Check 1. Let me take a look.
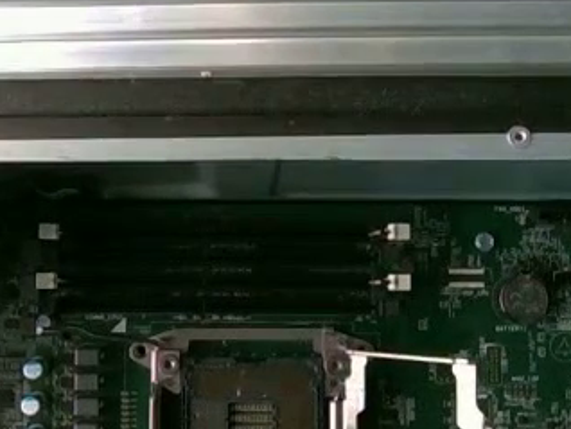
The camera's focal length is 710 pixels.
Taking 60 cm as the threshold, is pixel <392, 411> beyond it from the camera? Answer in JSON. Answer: {"result": false}
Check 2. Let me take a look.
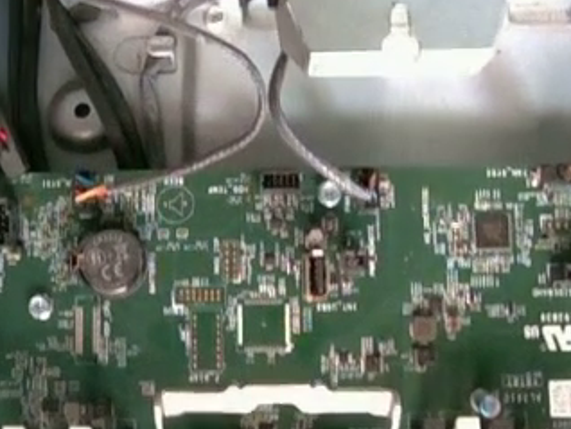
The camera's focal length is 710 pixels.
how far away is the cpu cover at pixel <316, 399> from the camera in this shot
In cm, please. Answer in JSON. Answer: {"result_cm": 22.7}
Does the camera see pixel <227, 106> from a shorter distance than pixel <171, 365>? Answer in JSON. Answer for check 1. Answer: {"result": true}
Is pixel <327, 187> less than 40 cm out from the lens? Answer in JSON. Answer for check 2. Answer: {"result": true}
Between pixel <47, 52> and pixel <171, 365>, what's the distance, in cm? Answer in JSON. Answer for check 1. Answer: {"result_cm": 15.8}
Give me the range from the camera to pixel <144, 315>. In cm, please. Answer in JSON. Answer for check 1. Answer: {"result_cm": 29.8}
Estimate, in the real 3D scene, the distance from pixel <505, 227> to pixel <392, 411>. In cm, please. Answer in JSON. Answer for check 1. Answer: {"result_cm": 9.2}
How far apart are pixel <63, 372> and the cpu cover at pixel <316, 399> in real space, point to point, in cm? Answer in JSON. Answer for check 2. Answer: {"result_cm": 8.2}
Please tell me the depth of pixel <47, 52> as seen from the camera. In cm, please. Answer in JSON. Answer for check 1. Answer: {"result_cm": 33.0}
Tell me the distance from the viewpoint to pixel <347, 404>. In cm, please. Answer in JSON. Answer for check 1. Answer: {"result_cm": 29.1}
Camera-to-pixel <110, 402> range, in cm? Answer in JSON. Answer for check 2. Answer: {"result_cm": 22.2}
